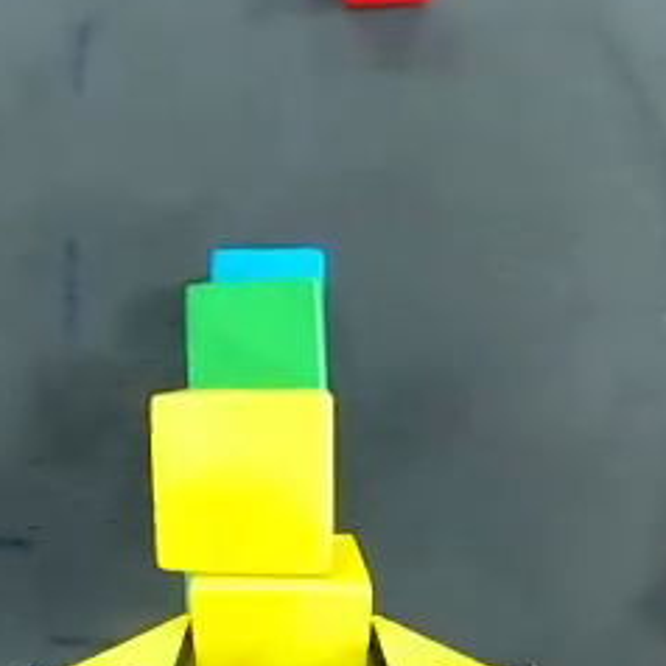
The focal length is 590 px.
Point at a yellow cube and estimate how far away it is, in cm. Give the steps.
Location: (242, 457)
Edges: (242, 390), (242, 572)
Apparent size = 572 - 390 = 182 px
Real size ~ 3.1 cm
Distance = focal length * real size / apparent size = 590 * 3.1 / 182 = 10.0 cm
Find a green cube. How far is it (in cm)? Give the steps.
Location: (256, 334)
Edges: (188, 334), (323, 334)
Apparent size = 323 - 188 = 135 px
Real size ~ 2.9 cm
Distance = focal length * real size / apparent size = 590 * 2.9 / 135 = 12.7 cm
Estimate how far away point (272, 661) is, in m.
0.098
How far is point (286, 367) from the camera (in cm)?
12.3
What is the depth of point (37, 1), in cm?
18.3
